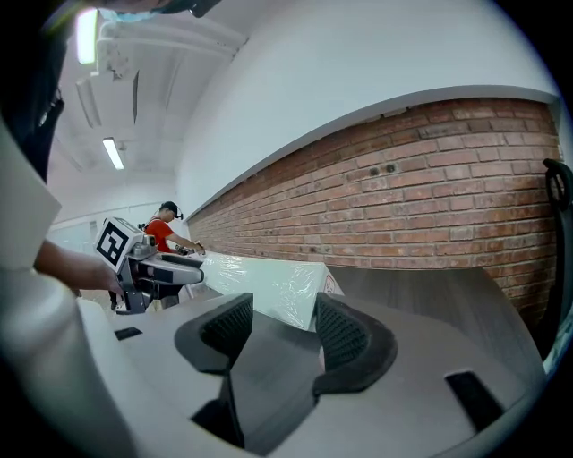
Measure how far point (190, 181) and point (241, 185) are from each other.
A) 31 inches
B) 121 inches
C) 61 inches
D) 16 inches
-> C
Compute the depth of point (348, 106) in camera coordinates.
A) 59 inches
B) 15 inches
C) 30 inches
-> B
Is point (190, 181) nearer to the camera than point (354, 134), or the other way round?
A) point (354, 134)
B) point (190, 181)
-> A
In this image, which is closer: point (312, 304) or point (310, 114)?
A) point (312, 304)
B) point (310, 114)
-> A
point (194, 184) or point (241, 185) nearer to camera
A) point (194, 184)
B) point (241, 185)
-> B
